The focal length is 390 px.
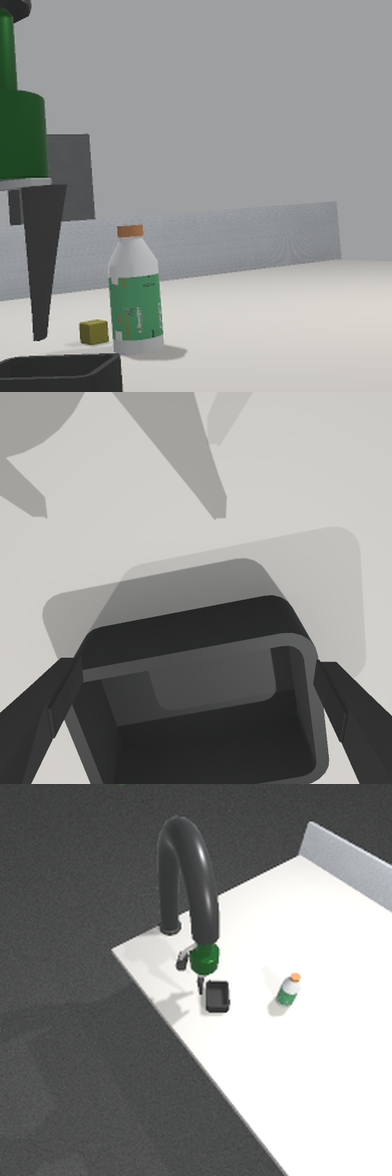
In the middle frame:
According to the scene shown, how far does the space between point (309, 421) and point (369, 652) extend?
0.370 ft

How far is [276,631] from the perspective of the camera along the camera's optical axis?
146 millimetres

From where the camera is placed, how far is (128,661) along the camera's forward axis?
5.84 inches

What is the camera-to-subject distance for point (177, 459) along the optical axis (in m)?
0.158

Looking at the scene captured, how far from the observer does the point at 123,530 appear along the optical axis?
6.62 inches

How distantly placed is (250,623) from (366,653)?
0.073 meters

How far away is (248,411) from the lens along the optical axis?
15.1 centimetres

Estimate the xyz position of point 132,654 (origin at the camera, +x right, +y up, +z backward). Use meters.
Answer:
(-0.025, -0.026, -0.153)

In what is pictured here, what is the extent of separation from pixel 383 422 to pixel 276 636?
0.096 metres

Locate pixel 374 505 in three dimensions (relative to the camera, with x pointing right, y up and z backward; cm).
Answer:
(7.6, 3.5, -16.4)

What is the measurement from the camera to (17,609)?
7.15 inches

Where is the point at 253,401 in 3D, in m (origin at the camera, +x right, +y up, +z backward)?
(0.022, 0.073, -0.150)

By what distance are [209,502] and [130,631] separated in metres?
0.067

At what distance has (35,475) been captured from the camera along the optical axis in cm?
16.0

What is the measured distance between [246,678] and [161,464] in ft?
0.357

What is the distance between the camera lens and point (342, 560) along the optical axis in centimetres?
17.3

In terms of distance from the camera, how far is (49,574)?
0.576 ft
